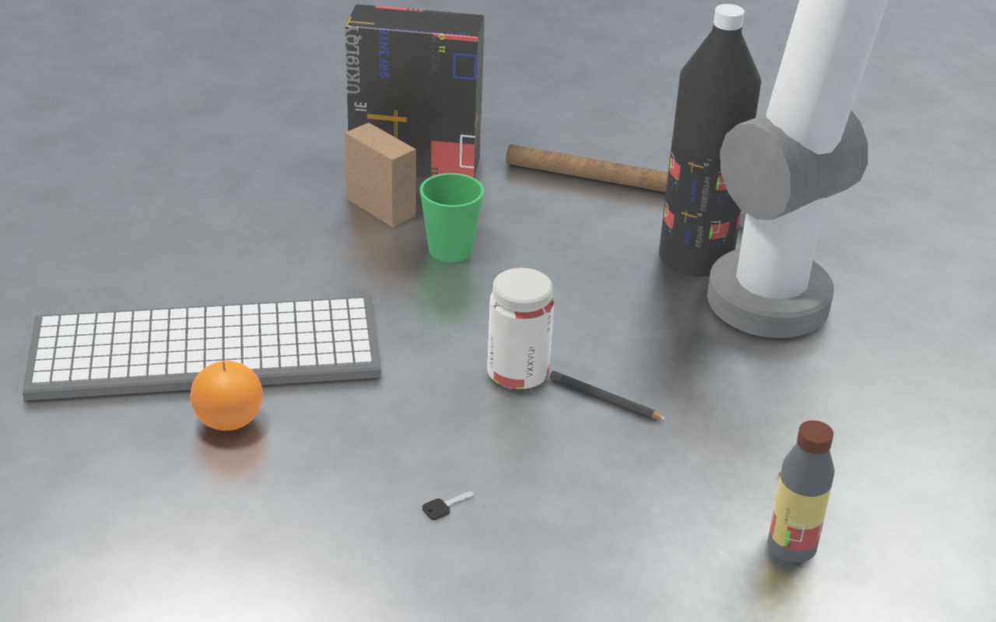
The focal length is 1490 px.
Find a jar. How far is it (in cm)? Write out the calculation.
Position in the image: (520, 328)
Endpoints: (518, 389), (523, 268)
Apparent span = sqrt((523 - 518)**2 + (389 - 268)**2) = 121 px
Real span ~ 12.5 cm
Depth = focal length * real span / apparent span = 1490 * 12.5 / 121 = 153.9 cm
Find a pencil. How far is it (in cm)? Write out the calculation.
Position in the image: (604, 395)
Endpoints: (550, 373), (664, 418)
Apparent span = sqrt((664 - 550)**2 + (418 - 373)**2) = 123 px
Real span ~ 12.9 cm
Depth = focal length * real span / apparent span = 1490 * 12.9 / 123 = 156.3 cm
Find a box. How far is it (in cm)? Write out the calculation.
Position in the image: (380, 174)
Endpoints: (380, 129), (380, 218)
Apparent span = 218 - 129 = 89 px
Real span ~ 10.6 cm
Depth = focal length * real span / apparent span = 1490 * 10.6 / 89 = 177.5 cm
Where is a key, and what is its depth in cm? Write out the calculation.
Position in the image: (442, 506)
Endpoints: (425, 513), (473, 493)
Apparent span = sqrt((473 - 425)**2 + (513 - 493)**2) = 52 px
Real span ~ 5.0 cm
Depth = focal length * real span / apparent span = 1490 * 5.0 / 52 = 143.3 cm
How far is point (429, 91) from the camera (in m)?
1.798
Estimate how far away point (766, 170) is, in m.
1.521
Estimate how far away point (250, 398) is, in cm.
144.2
